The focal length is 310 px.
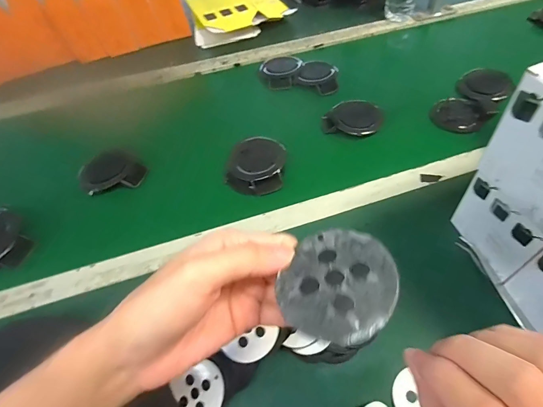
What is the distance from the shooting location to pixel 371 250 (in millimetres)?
163

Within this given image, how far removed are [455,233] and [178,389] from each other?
362mm

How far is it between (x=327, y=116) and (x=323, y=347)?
38.5 centimetres

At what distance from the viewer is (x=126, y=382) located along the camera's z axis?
6.56 inches

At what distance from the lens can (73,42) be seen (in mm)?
721

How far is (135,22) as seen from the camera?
717 mm

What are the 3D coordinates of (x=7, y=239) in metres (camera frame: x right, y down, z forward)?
(-0.347, 0.048, 0.461)

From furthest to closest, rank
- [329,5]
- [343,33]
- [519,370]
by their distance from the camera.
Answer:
[329,5], [343,33], [519,370]

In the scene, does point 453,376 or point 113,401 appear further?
point 113,401

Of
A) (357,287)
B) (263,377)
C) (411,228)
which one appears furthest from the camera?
(411,228)

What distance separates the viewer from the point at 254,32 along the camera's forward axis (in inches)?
28.86

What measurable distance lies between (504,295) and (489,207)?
0.346 ft

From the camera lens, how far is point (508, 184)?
275 mm

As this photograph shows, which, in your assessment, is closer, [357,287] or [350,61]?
[357,287]

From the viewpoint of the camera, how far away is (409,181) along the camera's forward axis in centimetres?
44.3

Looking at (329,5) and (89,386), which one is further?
(329,5)

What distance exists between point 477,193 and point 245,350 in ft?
0.978

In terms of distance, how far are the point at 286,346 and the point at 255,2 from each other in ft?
2.530

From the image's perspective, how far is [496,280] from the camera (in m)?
0.335

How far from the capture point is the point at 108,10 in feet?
2.252

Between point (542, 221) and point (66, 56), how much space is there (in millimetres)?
901

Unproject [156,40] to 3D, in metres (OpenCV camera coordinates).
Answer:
(-0.257, -0.375, 0.755)

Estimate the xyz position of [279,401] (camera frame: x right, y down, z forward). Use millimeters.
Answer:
(11, 200, 316)
